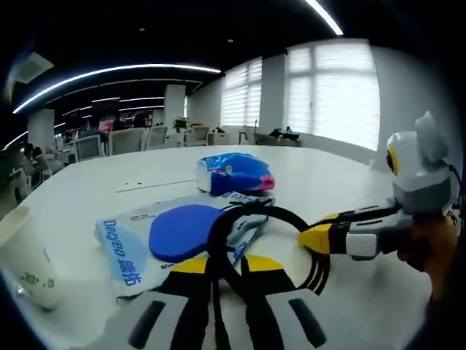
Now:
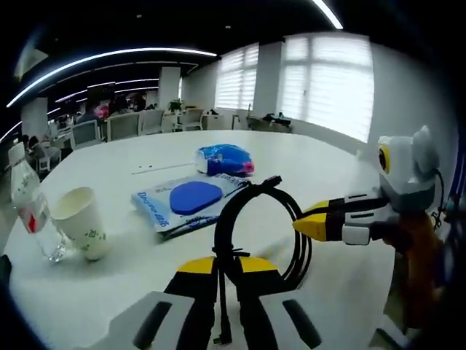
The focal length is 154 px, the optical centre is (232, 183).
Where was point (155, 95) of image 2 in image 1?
[161, 114]
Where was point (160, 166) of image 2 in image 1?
[152, 183]
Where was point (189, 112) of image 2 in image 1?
[195, 130]
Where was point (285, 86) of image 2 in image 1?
[290, 99]
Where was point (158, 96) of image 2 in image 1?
[164, 115]
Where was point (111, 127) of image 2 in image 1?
[113, 142]
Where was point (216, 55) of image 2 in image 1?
[220, 71]
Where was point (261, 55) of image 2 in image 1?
[265, 69]
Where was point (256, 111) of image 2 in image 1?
[263, 127]
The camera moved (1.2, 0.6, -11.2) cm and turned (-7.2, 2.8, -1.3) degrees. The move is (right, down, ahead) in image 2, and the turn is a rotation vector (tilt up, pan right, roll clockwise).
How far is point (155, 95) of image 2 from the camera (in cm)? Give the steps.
Same point in image 1: (161, 114)
Lens distortion: too large to triangulate
Estimated depth ≈ 483.7 cm
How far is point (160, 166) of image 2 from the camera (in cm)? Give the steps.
Same point in image 1: (152, 183)
Lens distortion: too large to triangulate
Estimated depth ≈ 42.9 cm
